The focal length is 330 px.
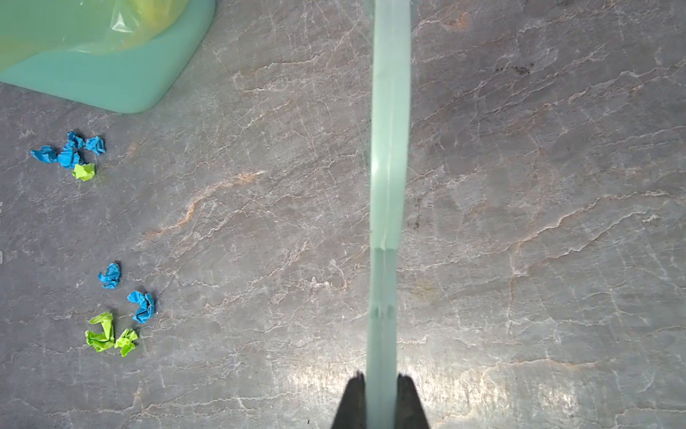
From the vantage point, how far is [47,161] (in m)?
0.46

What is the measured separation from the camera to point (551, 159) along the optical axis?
0.24m

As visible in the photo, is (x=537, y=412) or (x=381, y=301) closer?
(x=381, y=301)

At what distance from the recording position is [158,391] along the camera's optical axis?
38.5 cm

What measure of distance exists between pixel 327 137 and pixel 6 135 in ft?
1.65

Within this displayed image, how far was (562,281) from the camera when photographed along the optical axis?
231mm

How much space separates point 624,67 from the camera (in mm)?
218

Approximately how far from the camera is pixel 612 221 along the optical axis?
0.717 feet

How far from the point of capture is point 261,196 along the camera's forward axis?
34.1 centimetres

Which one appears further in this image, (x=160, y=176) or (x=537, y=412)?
(x=160, y=176)

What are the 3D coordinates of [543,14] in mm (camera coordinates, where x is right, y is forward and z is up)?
(158, 241, 148)

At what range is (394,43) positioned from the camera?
0.09 metres

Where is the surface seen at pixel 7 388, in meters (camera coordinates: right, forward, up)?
(-0.439, 0.493, -0.215)

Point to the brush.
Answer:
(390,128)

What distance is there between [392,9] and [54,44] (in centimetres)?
31.2

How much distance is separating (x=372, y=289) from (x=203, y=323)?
319 mm

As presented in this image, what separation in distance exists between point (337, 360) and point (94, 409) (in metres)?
0.32

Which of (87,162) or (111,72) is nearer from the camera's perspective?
(111,72)
